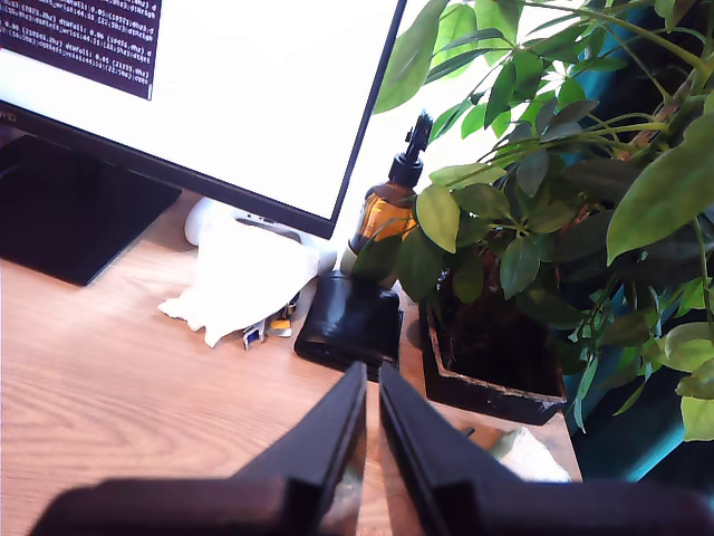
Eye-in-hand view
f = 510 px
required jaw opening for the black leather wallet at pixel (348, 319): 88 mm
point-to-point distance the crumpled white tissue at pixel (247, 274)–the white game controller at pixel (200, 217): 99 mm
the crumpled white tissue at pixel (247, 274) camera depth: 449 mm
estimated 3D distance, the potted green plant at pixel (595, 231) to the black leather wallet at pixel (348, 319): 229 mm
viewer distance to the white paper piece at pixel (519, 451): 416 mm
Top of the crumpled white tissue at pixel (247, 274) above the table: 70 mm
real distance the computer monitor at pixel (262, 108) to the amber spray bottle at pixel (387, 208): 169 mm
